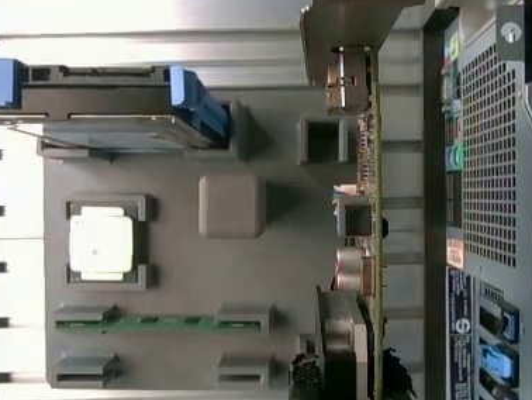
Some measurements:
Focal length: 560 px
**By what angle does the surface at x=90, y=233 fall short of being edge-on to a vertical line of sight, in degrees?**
86

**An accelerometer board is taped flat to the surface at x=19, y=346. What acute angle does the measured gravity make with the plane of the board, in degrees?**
90

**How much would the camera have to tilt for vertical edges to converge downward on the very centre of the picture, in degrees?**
5

